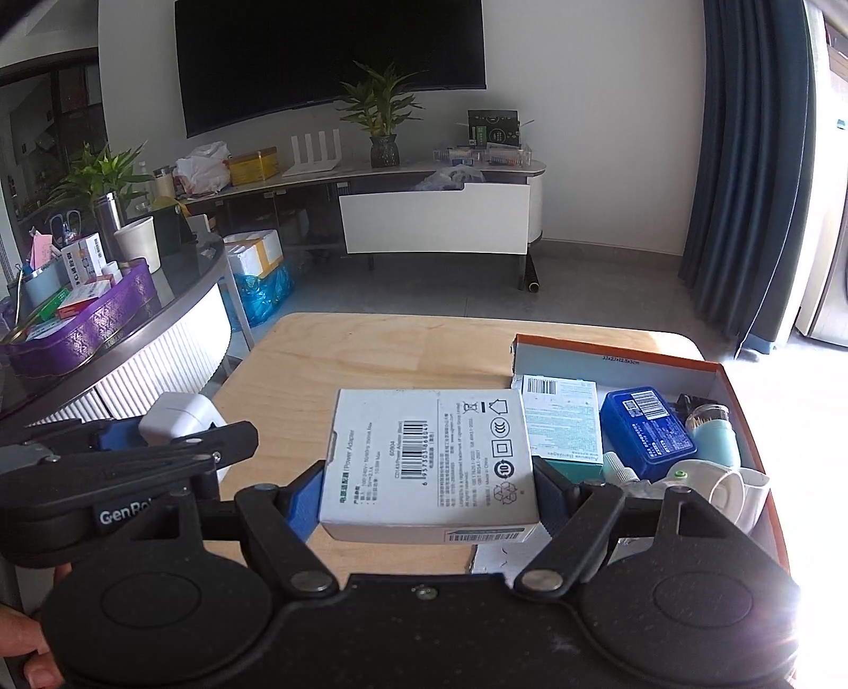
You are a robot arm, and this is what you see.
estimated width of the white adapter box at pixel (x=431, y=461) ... 0.06 m.
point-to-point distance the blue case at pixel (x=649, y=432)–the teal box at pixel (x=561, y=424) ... 0.08 m.
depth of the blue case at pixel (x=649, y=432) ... 0.28 m.
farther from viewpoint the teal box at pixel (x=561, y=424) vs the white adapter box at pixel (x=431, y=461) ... The teal box.
